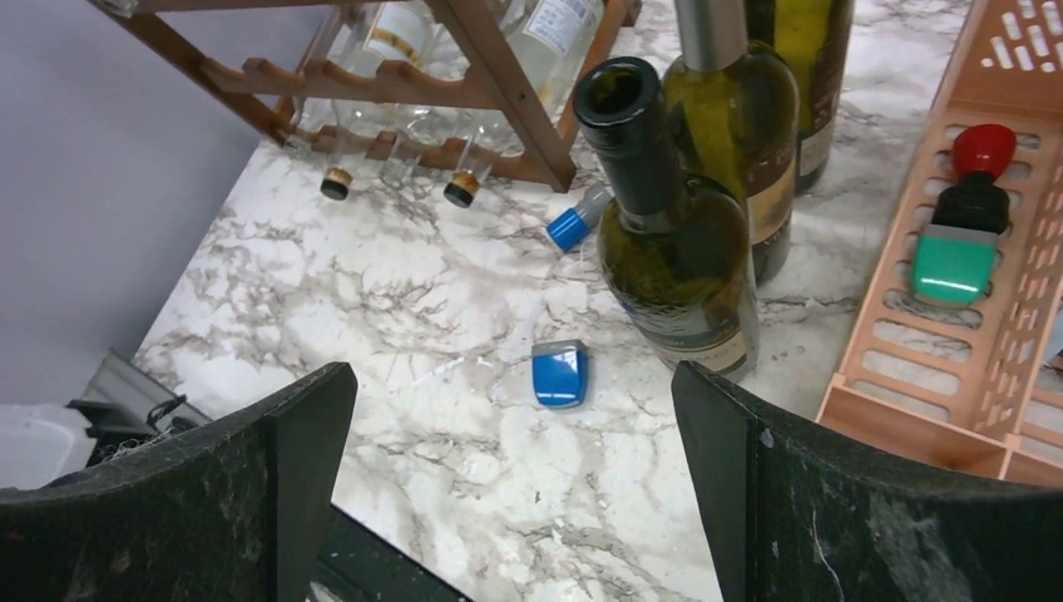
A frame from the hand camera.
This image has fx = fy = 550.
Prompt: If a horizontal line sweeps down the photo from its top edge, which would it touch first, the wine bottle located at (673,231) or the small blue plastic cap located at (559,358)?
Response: The wine bottle

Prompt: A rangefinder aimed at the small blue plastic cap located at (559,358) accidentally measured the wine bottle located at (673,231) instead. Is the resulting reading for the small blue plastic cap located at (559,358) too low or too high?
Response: Too low

